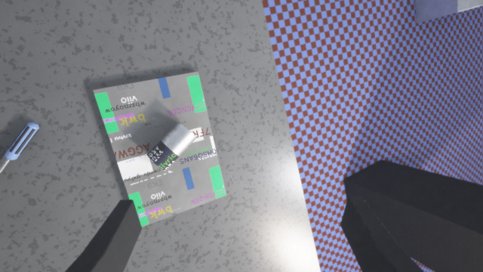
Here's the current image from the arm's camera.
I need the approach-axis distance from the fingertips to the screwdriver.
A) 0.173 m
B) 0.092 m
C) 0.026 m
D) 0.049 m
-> A
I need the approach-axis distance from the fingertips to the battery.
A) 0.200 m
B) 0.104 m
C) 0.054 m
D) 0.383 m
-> A
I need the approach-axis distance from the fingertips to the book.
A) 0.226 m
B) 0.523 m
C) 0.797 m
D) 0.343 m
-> A
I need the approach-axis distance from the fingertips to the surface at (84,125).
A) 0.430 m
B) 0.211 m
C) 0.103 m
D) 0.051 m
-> B
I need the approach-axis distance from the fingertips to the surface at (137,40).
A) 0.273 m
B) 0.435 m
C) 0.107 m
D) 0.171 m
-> A
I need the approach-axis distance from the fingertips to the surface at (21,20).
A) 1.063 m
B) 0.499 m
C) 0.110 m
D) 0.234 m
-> D
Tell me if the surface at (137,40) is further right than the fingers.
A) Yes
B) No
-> B
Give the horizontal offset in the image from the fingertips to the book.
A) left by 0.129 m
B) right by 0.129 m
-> A
